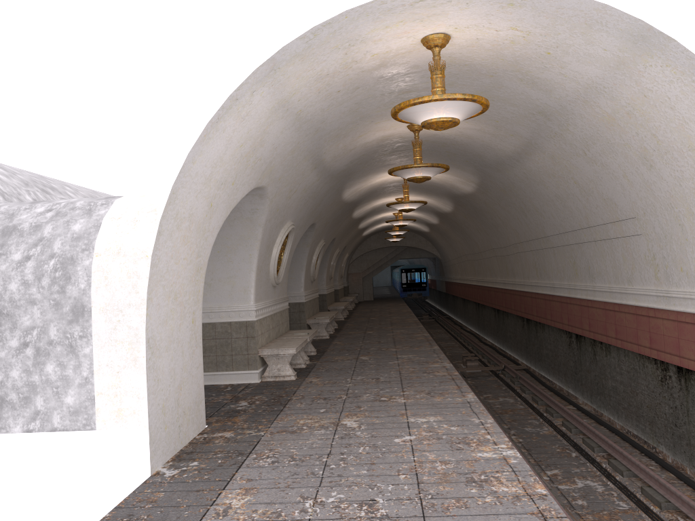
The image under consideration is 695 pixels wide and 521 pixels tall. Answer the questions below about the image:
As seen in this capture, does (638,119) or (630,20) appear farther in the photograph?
(638,119)

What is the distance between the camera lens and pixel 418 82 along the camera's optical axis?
7622 millimetres

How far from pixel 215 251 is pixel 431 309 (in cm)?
2942

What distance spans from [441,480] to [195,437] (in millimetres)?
2865

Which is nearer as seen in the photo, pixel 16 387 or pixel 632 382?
pixel 16 387

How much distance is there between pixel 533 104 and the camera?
25.4 feet

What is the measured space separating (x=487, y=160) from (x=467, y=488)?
319 inches

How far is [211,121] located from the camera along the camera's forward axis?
5.19m

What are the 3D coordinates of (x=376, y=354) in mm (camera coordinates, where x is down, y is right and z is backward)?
(1872, 575, -11989)

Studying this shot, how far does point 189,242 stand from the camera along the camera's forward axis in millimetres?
6022

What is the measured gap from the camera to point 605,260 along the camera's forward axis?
946 cm

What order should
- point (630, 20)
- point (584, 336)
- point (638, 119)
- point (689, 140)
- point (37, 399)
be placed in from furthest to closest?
point (584, 336)
point (37, 399)
point (638, 119)
point (689, 140)
point (630, 20)

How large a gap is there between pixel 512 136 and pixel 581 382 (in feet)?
16.5

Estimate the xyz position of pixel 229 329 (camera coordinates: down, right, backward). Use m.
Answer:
(1.09, -1.86, -9.49)

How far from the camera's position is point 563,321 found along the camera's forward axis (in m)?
12.0

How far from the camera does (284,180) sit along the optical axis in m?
8.80

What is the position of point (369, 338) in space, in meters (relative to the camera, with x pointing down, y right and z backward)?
(1.95, 0.55, -15.08)

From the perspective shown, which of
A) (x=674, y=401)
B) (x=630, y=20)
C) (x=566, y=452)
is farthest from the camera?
(x=566, y=452)

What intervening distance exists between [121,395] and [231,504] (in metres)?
3.02

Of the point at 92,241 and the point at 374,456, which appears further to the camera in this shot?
the point at 92,241

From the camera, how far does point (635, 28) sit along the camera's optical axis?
5102 millimetres

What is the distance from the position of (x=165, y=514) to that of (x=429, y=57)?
5271 millimetres

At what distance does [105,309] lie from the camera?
270 inches
